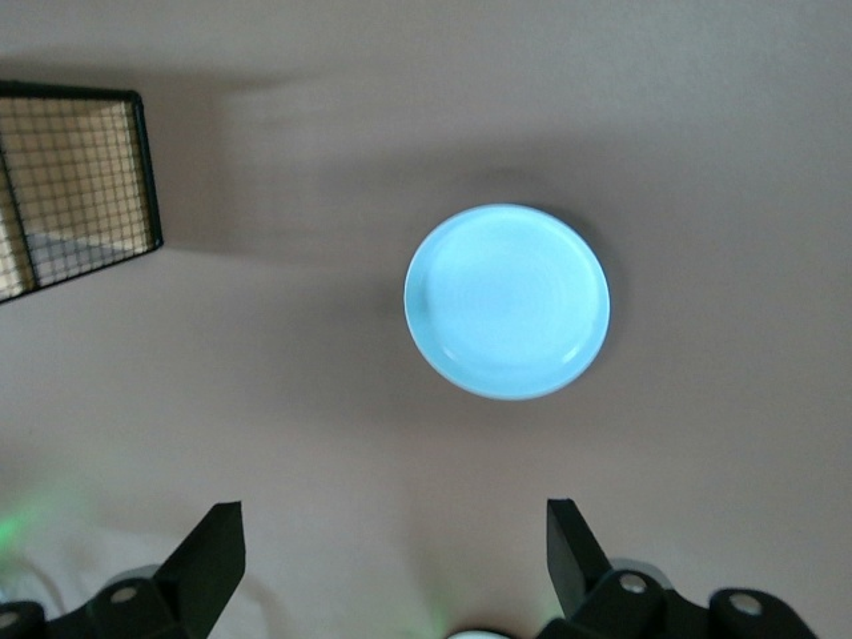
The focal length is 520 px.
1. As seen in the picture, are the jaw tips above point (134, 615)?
yes
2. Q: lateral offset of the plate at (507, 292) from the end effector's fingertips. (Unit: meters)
0.086 metres right
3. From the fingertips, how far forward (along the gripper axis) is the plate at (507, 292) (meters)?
0.320 metres
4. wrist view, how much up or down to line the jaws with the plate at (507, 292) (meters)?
0.050 metres up
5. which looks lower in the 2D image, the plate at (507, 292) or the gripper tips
the gripper tips
